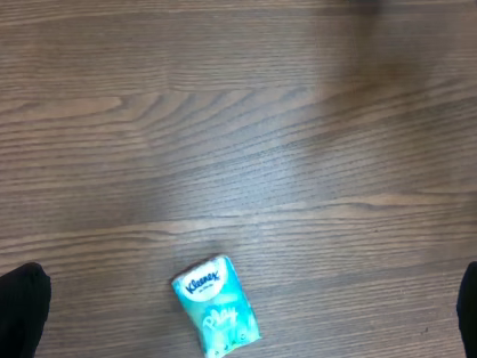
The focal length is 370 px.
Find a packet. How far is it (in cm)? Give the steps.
Position in the image: (208, 287)
Edge pixels: (190, 319), (244, 294)
Apparent size = √((244 - 190)² + (319 - 294)²) = 60 px
Real size ≈ 4.7 cm
Depth = focal length · real size / apparent size = 370 · 4.7 / 60 = 29.0 cm
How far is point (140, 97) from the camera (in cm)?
35.8
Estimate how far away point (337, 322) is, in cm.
34.4
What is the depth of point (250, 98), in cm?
37.5
